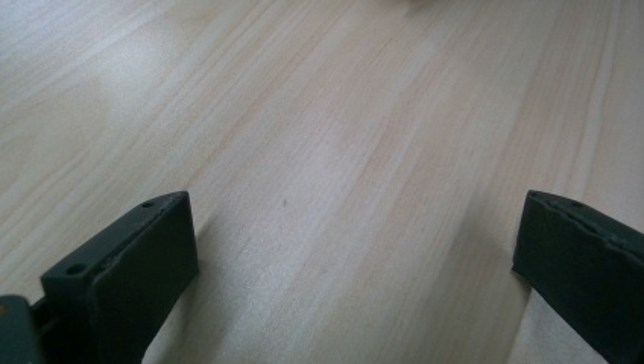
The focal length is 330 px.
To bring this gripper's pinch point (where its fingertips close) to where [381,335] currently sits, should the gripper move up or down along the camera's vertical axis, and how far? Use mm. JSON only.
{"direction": "down", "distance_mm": 34}

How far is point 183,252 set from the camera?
7.9 cm

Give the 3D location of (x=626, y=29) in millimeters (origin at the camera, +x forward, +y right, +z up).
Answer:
(143, 132, 67)

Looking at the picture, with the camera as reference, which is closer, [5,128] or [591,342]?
[591,342]

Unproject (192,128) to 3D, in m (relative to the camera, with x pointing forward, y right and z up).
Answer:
(0.119, -0.047, 0.020)

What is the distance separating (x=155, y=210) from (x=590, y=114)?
0.149 m

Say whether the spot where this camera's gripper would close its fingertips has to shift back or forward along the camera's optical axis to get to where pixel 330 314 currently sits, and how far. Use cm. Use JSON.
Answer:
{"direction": "back", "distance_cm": 2.3}

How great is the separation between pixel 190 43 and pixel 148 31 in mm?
21

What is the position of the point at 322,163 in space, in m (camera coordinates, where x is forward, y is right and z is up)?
(0.112, 0.000, 0.007)

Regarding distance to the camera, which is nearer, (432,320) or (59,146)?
(432,320)

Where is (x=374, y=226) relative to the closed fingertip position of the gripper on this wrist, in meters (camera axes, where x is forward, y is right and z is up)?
(-0.011, 0.007, -0.006)

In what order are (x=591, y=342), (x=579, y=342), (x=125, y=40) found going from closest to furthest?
(x=591, y=342) < (x=579, y=342) < (x=125, y=40)

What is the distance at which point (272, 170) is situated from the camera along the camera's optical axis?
111 millimetres

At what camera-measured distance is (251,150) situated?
0.115m

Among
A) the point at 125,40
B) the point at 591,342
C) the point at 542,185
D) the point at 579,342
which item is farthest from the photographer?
the point at 125,40

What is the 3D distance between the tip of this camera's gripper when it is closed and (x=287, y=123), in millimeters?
37

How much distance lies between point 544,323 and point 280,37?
0.138m

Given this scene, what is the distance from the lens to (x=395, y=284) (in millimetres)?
94

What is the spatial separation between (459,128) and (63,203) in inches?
5.37

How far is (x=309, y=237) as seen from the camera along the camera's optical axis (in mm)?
101

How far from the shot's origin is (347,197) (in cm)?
10.6

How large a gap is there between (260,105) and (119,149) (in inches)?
2.03

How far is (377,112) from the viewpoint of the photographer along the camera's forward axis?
0.122 metres

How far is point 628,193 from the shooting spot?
0.107m

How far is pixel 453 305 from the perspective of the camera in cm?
9.1

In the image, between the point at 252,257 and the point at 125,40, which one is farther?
the point at 125,40

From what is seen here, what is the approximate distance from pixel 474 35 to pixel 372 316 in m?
0.124
